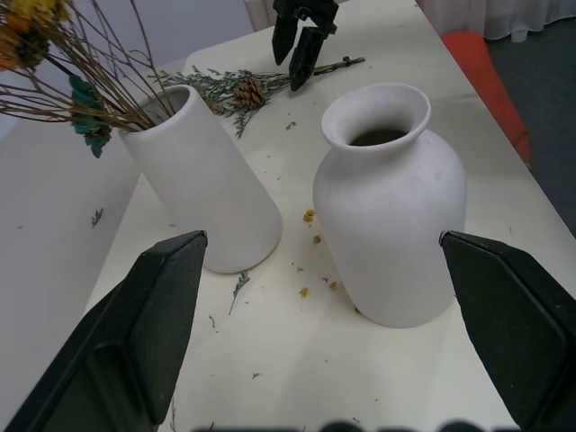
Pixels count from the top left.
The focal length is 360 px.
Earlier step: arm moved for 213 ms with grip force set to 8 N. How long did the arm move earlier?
213 ms
Tell me the distance between the camera and the short round-shouldered white vase located at <391, 202>.
5.9 inches
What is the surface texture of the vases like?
The vases have a plain, smooth matte finish.
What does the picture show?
Two white vases stand on a pale tabletop between dark gripper fingers, one holding dried flowers, with a sprig and a pine cone lying behind them.
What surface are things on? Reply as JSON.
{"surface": "white tabletop"}
